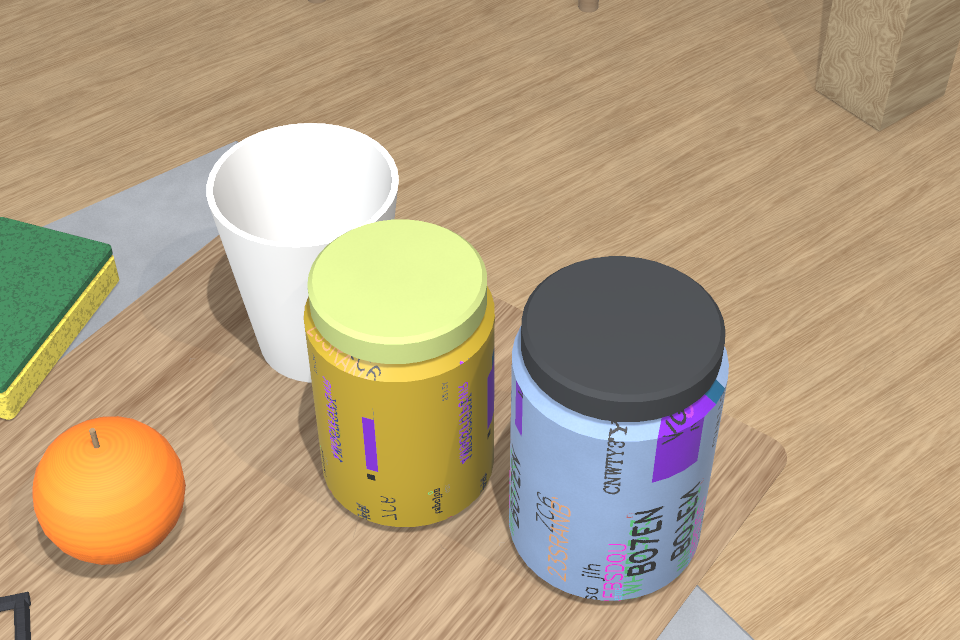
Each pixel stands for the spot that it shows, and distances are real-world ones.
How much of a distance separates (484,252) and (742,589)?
0.519 metres

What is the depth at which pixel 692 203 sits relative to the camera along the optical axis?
68.45 inches

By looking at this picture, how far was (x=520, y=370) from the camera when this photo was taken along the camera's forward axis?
55.6 cm

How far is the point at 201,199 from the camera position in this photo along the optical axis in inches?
31.36

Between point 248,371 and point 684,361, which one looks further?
point 248,371

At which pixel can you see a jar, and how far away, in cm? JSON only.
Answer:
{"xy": [402, 371], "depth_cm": 56.7}

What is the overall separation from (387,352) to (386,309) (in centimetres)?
1.8

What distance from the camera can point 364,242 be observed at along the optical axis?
1.947 feet

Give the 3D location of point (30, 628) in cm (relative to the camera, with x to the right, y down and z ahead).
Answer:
(-18.6, 12.7, 60.2)

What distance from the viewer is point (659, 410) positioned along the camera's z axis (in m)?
0.529

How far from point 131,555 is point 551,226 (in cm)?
114.6

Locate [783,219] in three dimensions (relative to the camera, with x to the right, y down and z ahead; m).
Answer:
(0.357, -0.118, 1.718)

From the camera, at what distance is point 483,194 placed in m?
1.751

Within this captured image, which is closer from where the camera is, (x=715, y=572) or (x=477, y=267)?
(x=477, y=267)

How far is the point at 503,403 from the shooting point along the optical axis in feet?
2.269

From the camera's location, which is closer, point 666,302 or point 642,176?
point 666,302

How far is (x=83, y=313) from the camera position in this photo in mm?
721
